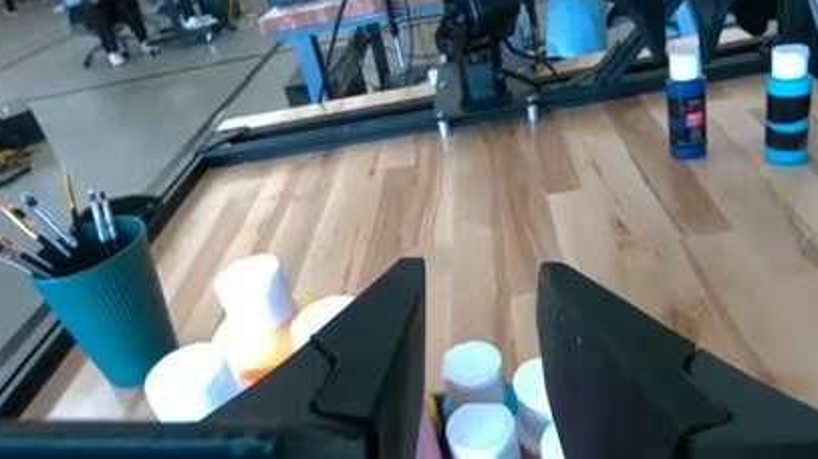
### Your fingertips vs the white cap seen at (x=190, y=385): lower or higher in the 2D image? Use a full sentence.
In the 2D image, the fingertips appear higher than the white cap seen at (x=190, y=385).

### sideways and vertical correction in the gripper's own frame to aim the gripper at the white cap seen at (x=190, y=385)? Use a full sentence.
To line the gripper up with the white cap seen at (x=190, y=385) in its own frame, it should move 0.082 m left and 0.069 m down.

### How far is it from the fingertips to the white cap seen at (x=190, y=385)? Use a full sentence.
From the end effector fingertips to the white cap seen at (x=190, y=385) it is 0.127 m.

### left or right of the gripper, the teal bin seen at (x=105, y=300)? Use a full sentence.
To reach the teal bin, the hand has to go left.

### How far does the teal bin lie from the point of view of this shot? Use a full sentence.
From where the picture was taken, the teal bin is about 0.437 m away.

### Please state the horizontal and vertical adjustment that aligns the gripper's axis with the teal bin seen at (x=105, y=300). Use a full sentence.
In the tool frame, pointing the fingers straight at the teal bin seen at (x=105, y=300) calls for a shift of 0.226 m left and 0.165 m down.

